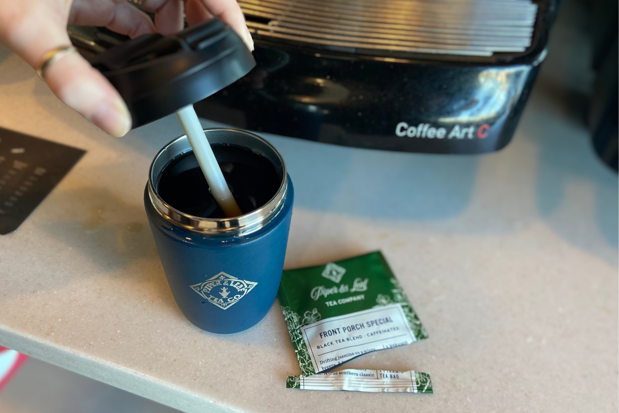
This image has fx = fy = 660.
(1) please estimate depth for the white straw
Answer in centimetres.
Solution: 33.7
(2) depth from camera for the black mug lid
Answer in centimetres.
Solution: 27.9
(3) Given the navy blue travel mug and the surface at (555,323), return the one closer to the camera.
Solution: navy blue travel mug
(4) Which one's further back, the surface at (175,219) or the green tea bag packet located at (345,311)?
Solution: green tea bag packet located at (345,311)
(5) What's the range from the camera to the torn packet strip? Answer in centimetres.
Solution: 39.8
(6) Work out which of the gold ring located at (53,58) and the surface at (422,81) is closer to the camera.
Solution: gold ring located at (53,58)
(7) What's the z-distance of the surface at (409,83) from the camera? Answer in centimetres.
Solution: 41.9
